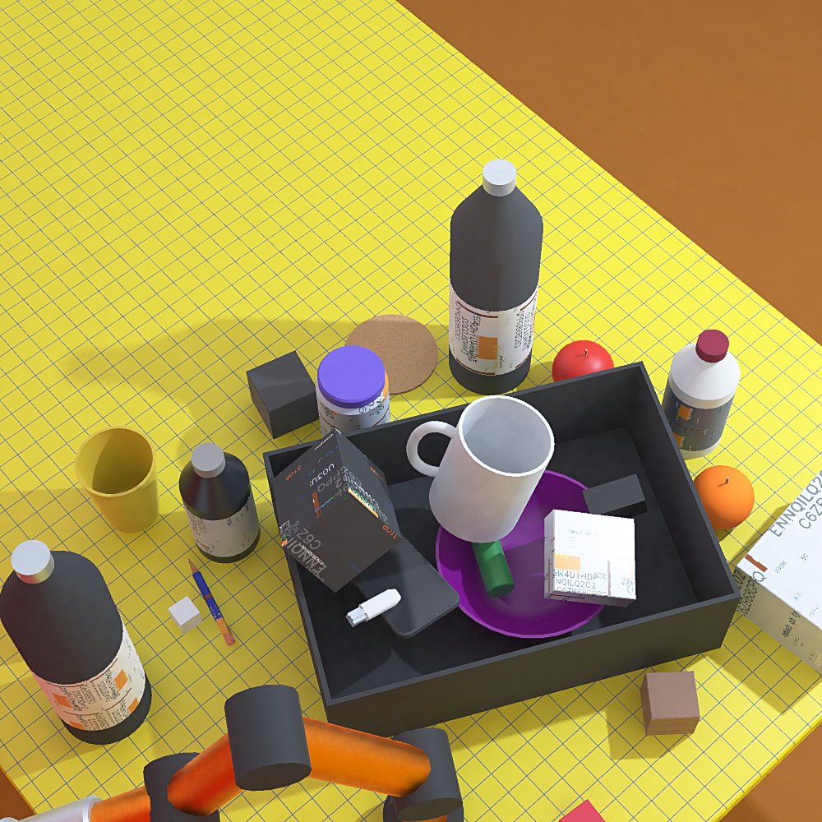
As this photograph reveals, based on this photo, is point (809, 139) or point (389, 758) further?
point (809, 139)

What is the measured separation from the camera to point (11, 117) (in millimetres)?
1828

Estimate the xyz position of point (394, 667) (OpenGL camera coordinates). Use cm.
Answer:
(-1.6, -24.5, -145.9)

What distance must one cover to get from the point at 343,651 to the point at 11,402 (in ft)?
1.503

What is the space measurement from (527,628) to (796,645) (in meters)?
0.254

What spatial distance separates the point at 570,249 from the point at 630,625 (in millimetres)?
519

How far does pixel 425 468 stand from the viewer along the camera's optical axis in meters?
1.444

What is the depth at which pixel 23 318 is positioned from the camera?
5.504 feet

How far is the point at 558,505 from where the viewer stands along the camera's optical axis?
1.514 metres

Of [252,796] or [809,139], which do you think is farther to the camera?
[809,139]

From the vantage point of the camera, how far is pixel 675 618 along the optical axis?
4.483 feet

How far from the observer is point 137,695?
1.395 m

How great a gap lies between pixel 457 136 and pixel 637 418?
0.455 m

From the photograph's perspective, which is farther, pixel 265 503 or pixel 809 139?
pixel 809 139

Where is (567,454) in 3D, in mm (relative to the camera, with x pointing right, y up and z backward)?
(161, -45, -1576)

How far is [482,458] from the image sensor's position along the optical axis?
4.869 feet

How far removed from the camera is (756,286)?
2.461 metres
